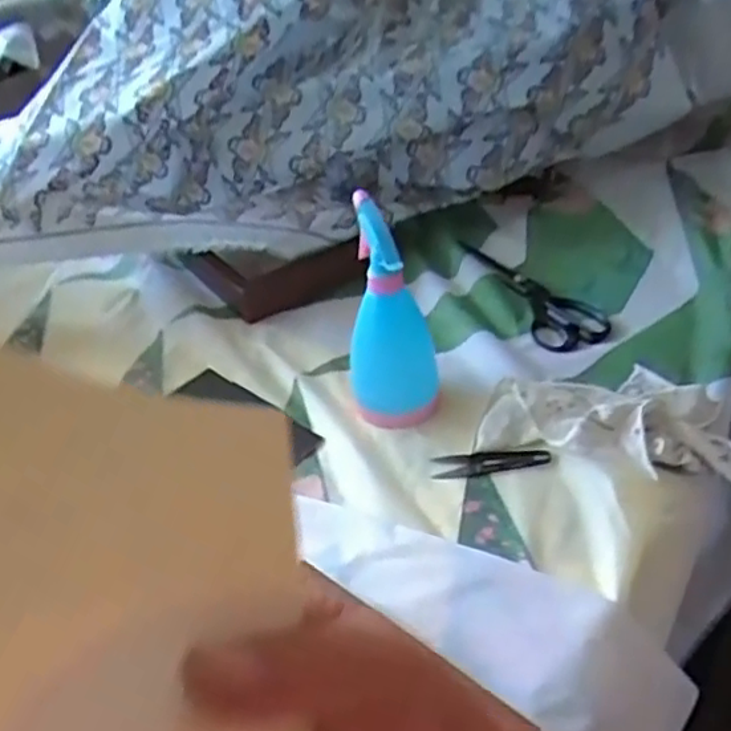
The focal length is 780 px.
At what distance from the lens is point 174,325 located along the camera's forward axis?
32.82 inches

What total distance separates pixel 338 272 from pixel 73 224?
0.31m

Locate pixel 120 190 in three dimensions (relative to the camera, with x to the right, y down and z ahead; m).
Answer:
(-0.314, -0.224, 0.997)

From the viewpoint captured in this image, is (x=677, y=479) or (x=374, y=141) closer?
(x=677, y=479)

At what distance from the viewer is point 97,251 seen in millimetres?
930

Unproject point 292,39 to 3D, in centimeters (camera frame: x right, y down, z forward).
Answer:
(-9.1, -40.5, 97.1)

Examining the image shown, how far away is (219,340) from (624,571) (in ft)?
1.51

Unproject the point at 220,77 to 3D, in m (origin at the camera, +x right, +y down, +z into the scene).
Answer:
(-0.168, -0.334, 0.909)

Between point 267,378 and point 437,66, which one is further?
point 437,66

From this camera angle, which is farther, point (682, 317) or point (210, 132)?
point (210, 132)

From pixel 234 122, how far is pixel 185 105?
0.06 metres

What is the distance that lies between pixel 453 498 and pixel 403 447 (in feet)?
0.24

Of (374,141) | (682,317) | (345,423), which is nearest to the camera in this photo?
(345,423)

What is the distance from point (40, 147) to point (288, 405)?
17.81 inches

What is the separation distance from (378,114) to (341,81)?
5.6cm

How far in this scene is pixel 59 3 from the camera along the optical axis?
248.8 centimetres

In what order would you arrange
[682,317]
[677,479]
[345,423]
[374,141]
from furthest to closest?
[374,141] → [682,317] → [345,423] → [677,479]

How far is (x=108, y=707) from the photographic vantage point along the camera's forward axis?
2.106 feet

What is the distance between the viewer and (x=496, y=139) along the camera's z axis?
3.026 feet

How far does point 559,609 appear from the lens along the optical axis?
0.54 metres

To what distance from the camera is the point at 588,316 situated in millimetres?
820

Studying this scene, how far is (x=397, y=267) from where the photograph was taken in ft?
2.07

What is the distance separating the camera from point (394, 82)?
88.1 cm
